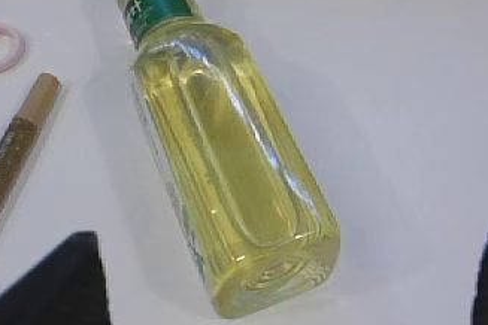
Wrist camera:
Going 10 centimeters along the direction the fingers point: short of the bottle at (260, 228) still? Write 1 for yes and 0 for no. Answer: 1
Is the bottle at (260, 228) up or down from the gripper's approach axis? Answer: down
